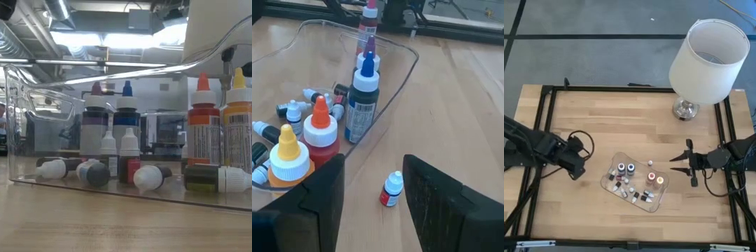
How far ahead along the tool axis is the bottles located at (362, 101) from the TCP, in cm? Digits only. 15.8
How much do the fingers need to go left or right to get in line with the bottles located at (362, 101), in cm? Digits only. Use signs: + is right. -0.1
